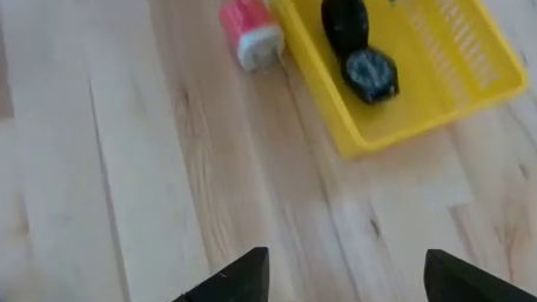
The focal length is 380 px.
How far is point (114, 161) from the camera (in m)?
0.224
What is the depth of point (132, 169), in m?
0.225
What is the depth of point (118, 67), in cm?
24.0
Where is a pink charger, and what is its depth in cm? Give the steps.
Location: (247, 20)
Edges: (229, 40), (276, 22)
Apparent size = sqrt((276 - 229)^2 + (40 - 22)^2) = 50 px
Real size ≈ 3.1 cm
Distance = focal length * real size / apparent size = 380 * 3.1 / 50 = 23.6 cm
